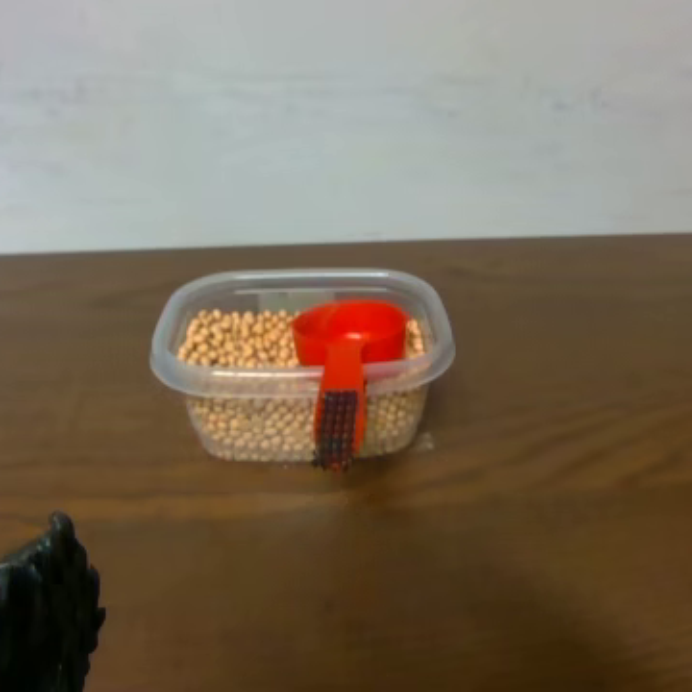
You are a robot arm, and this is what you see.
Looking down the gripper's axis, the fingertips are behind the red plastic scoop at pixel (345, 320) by 27.0 centimeters.
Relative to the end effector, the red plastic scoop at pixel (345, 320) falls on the left.
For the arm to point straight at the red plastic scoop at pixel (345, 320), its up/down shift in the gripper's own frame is 7.0 centimeters down.
